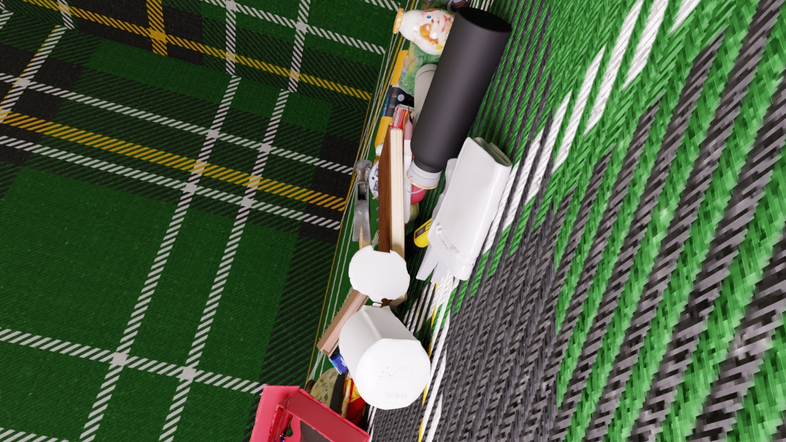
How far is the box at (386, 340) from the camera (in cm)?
59.6
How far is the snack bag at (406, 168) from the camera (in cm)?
75.5
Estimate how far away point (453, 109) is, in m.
0.624
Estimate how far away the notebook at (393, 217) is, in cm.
77.0
